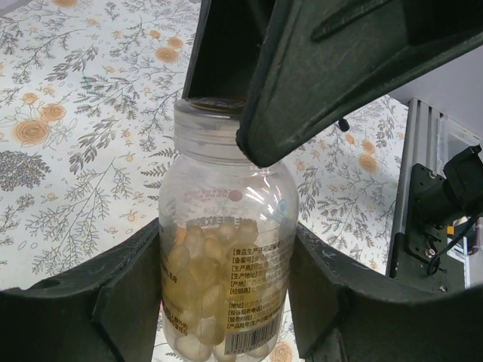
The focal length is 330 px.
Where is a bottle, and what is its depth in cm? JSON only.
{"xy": [227, 199], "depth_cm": 10.1}
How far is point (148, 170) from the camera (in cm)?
44.2
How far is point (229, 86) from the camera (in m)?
0.125
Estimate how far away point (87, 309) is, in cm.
6.3
